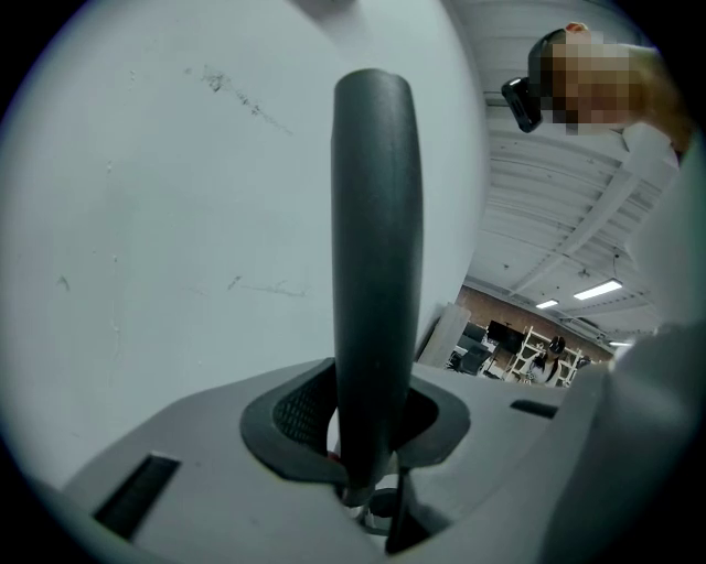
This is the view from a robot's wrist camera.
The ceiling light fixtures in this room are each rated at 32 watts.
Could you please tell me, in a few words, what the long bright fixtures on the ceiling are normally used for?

Lighting the room

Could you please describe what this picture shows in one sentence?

A fisheye view shows a dark, rounded upright piece in front of a scuffed pale surface, with a person wearing a head-mounted device at the upper right and a room with ceiling lights and furniture in the background.

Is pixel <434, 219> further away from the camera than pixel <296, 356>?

yep

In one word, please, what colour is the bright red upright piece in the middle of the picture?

Black

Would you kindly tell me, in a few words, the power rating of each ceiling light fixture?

32 watts each

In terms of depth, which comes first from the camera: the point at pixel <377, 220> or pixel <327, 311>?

The point at pixel <377, 220> is nearer.

